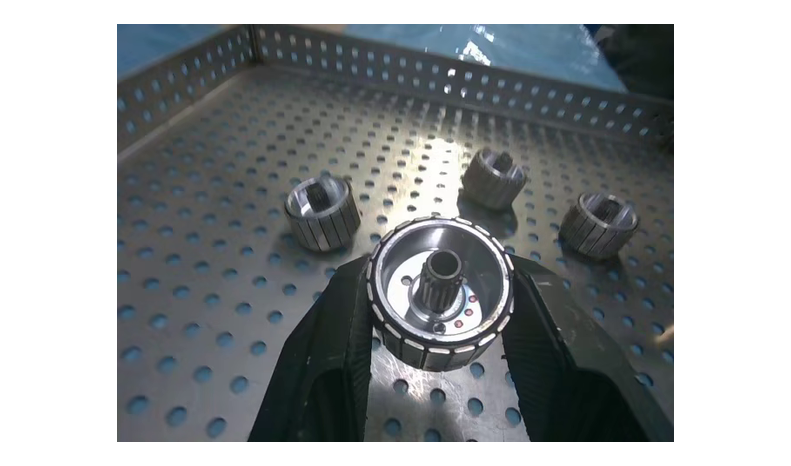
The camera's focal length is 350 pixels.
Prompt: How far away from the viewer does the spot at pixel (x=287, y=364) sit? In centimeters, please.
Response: 6.6cm

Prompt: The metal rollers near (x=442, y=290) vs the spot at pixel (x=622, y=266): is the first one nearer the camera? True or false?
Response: true

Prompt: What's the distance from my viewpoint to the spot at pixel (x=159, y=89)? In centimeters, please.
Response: 23.3cm

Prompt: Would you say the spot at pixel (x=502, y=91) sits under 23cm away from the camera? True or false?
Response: false

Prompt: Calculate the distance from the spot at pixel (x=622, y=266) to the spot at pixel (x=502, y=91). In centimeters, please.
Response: 19.6cm

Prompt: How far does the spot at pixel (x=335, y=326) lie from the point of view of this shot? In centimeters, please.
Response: 7.1cm

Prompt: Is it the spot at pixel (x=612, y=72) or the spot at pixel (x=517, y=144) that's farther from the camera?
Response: the spot at pixel (x=612, y=72)

